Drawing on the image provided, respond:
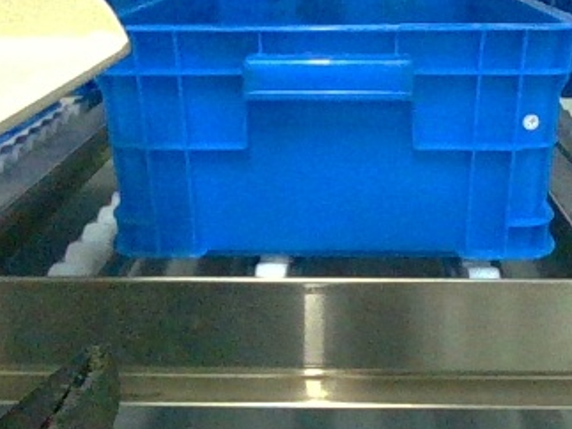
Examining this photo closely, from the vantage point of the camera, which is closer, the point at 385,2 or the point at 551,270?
the point at 551,270

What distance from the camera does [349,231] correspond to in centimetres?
50.6

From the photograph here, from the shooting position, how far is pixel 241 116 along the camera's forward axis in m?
0.473

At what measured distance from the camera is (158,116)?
18.92 inches

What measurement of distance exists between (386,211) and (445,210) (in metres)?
0.041

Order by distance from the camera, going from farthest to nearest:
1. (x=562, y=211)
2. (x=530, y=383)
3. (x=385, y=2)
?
(x=385, y=2) > (x=562, y=211) > (x=530, y=383)

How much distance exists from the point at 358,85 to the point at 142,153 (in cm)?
15.7

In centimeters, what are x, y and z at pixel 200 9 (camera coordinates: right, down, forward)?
(-8.9, -21.6, 76.3)

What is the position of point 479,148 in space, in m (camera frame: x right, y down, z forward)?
(0.127, -0.044, 0.463)

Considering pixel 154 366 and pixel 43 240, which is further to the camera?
pixel 43 240

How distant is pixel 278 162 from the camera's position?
1.597 feet

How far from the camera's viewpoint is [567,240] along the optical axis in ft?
1.754

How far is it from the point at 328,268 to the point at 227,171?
10.5cm

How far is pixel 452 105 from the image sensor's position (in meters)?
0.457

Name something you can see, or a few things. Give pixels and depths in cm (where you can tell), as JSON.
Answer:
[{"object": "crate", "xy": [342, 124], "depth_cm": 47.0}, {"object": "rail", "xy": [324, 337]}]

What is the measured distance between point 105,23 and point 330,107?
0.506 feet

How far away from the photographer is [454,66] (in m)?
0.446

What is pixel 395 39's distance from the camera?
1.453ft
